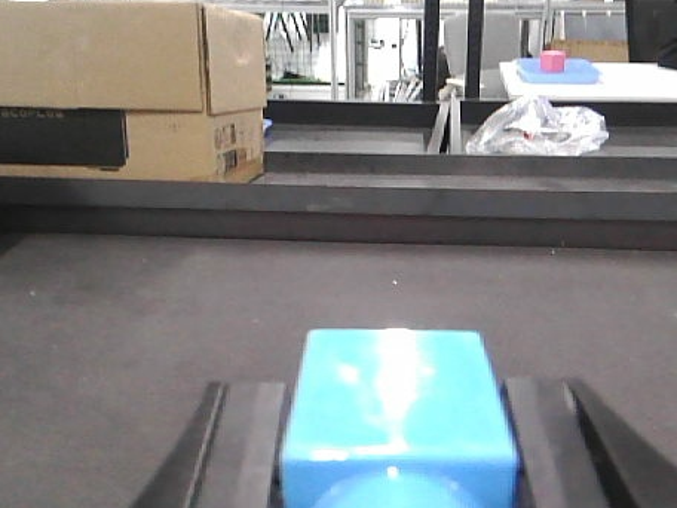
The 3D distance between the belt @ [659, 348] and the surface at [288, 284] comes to 398 millimetres.
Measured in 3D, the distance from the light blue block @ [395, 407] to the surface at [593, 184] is 1114 millimetres.
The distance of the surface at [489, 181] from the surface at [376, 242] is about 321 millimetres.
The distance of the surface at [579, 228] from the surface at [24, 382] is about 628 millimetres.
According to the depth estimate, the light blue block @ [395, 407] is 99 millimetres from the camera.
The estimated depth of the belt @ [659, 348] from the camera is 683 millimetres.
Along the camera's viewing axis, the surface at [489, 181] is 1177 millimetres out.
